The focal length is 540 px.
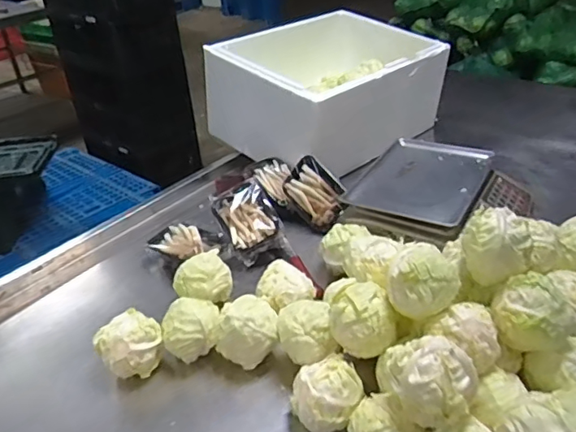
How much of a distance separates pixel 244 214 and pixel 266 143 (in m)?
0.386

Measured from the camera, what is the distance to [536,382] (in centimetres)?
77.1

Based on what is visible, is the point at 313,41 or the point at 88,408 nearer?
the point at 88,408

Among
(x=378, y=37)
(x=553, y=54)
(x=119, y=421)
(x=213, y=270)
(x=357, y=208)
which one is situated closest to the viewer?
(x=119, y=421)

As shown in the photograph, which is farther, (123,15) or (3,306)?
(123,15)

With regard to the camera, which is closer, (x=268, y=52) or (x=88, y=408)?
(x=88, y=408)

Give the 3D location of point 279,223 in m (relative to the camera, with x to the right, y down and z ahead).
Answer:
(-0.019, 0.016, 1.131)

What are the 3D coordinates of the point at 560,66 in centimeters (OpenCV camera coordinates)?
(120.3, -65.9, 239.4)

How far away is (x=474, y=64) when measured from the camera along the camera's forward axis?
227.0 centimetres

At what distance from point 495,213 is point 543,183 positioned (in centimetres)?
60.0

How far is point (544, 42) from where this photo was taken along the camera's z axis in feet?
7.868

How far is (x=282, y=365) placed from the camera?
2.979ft

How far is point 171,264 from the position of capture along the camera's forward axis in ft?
3.707

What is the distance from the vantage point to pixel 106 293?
1093 millimetres

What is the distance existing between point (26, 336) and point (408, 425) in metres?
0.692

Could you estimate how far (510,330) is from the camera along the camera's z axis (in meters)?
0.737

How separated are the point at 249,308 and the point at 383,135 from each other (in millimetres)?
744

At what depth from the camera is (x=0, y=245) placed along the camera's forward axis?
2.352 metres

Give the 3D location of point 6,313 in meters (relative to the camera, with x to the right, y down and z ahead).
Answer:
(-0.550, 0.189, 1.057)

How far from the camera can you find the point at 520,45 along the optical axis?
2507mm

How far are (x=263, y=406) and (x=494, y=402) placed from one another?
0.340m

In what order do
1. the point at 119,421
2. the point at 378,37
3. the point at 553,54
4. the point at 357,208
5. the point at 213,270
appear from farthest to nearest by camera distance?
the point at 553,54 > the point at 378,37 > the point at 357,208 > the point at 213,270 > the point at 119,421

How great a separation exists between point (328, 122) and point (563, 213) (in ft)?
1.944
